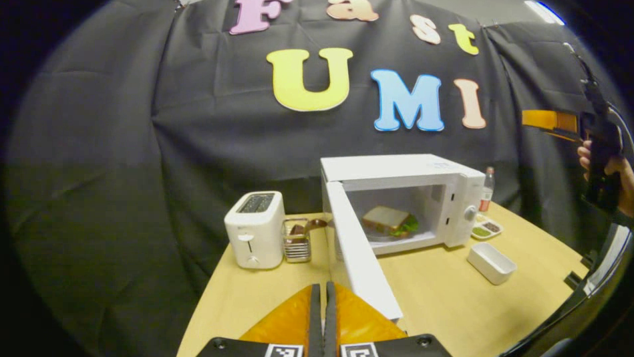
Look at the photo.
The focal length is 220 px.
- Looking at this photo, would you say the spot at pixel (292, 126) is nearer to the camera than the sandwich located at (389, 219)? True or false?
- false
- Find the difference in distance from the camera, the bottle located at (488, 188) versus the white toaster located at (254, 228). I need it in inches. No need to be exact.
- roughly 7 inches
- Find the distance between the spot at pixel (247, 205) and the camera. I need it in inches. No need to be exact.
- roughly 23 inches
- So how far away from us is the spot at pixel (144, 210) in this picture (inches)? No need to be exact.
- roughly 24 inches
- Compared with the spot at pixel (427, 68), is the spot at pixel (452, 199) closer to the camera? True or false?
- true
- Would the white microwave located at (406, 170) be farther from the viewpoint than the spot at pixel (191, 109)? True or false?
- false
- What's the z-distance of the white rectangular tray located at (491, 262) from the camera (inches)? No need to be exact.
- roughly 15 inches
